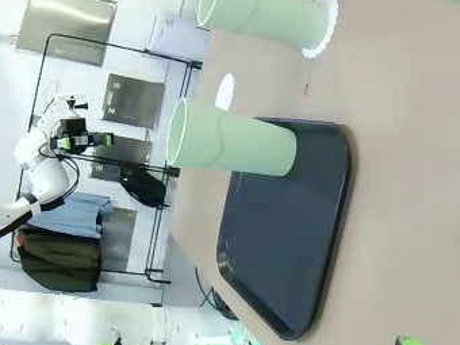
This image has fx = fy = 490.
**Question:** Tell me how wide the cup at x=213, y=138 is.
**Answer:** 7.0 cm

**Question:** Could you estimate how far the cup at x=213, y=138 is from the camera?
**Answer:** 58.4 cm

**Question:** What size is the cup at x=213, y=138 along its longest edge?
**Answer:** 17.3 cm

